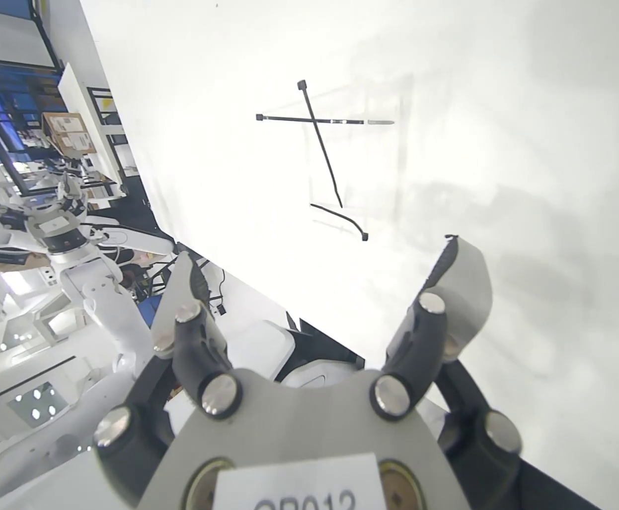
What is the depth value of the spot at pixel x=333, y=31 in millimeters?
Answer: 148mm
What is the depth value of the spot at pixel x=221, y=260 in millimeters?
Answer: 452mm
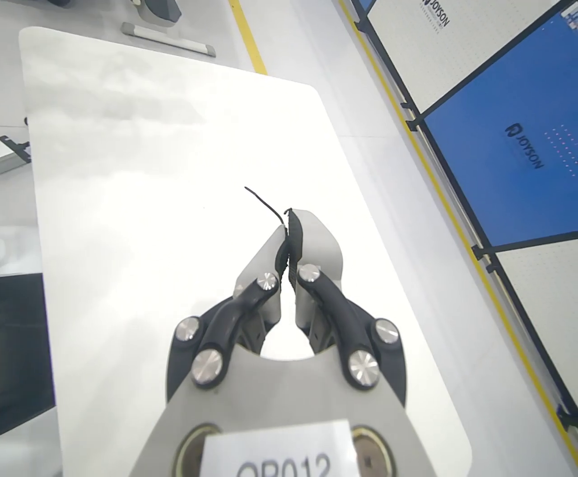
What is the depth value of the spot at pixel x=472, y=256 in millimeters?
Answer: 1739mm
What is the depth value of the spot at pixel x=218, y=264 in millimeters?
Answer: 327mm
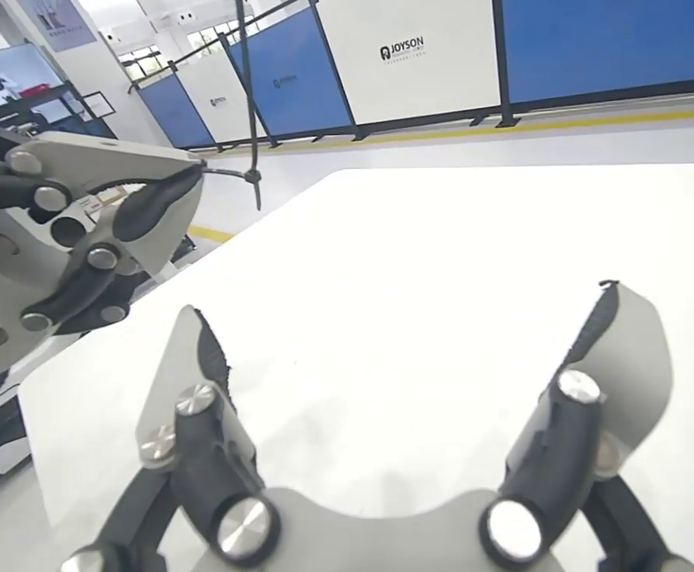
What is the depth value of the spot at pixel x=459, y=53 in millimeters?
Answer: 2152mm
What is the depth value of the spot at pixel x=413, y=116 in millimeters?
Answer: 2658mm
